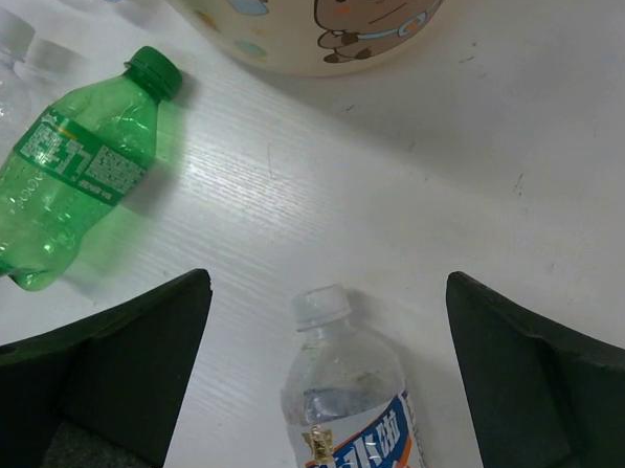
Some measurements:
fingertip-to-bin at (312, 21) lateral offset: 8 millimeters left.
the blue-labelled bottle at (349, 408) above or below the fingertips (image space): Below.
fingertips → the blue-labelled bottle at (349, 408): 77 millimeters.
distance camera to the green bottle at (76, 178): 221 millimeters.
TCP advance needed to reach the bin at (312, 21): 102 millimeters.
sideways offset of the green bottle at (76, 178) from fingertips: 139 millimeters left.
